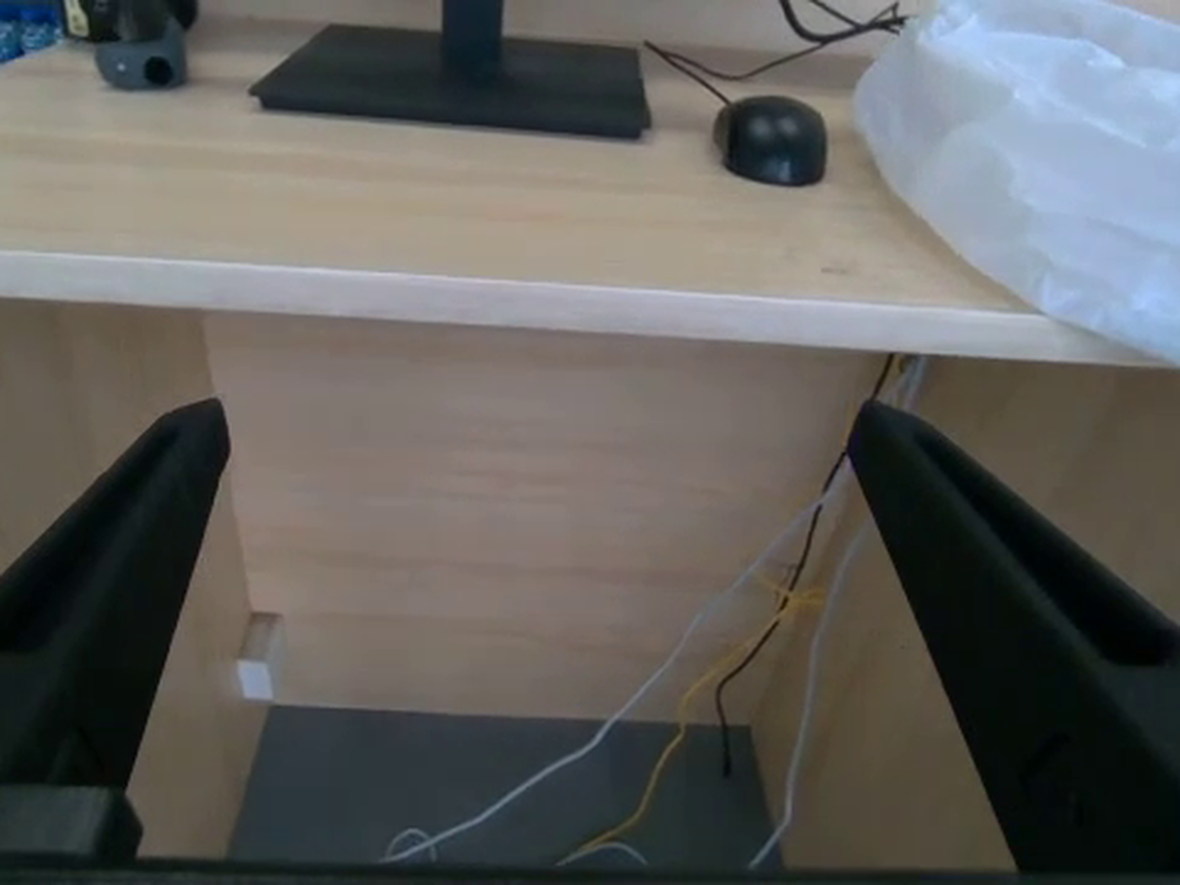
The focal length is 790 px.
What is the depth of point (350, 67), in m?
0.49
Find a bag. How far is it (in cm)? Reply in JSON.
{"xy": [1063, 119], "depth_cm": 28.0}
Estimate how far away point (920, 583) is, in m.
0.11
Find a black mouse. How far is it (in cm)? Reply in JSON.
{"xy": [768, 126], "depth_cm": 40.3}
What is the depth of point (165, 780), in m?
0.82
